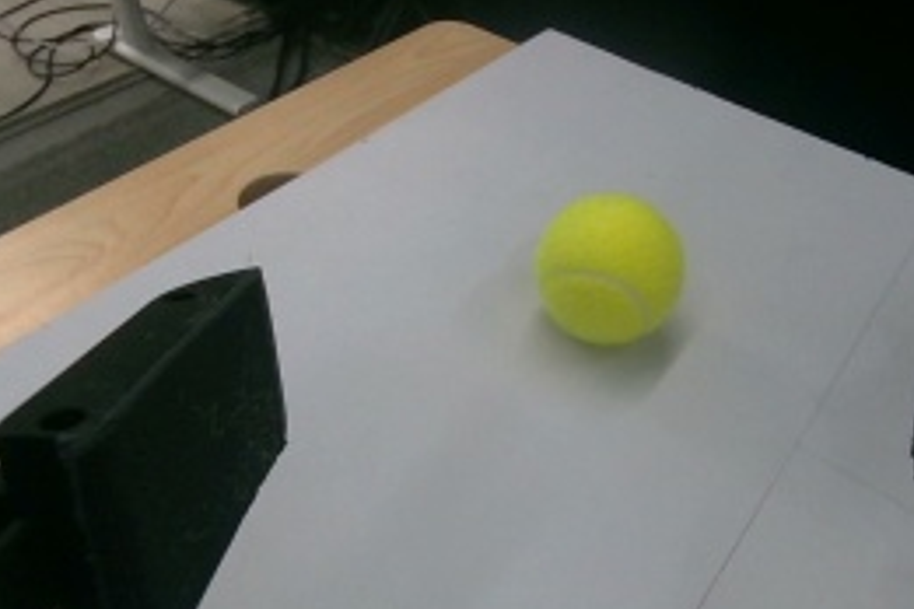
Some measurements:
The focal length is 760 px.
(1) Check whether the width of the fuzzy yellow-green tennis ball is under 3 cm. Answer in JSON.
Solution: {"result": false}
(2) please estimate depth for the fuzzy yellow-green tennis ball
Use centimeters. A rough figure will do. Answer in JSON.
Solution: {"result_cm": 31}
